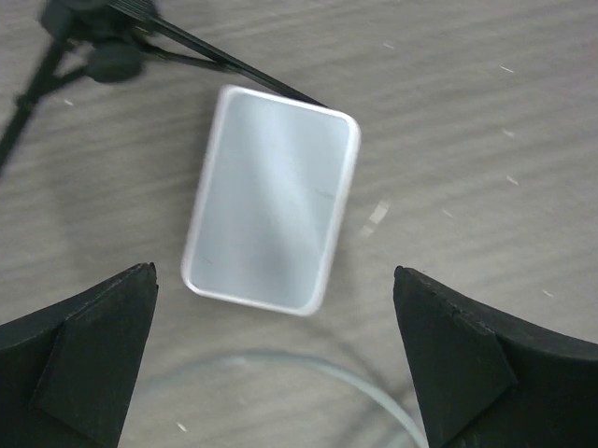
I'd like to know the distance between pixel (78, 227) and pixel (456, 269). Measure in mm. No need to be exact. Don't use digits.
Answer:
Two hundred ten millimetres
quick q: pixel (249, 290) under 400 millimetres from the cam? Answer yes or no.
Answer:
Yes
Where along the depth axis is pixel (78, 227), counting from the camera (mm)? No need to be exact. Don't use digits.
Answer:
Two hundred nine millimetres
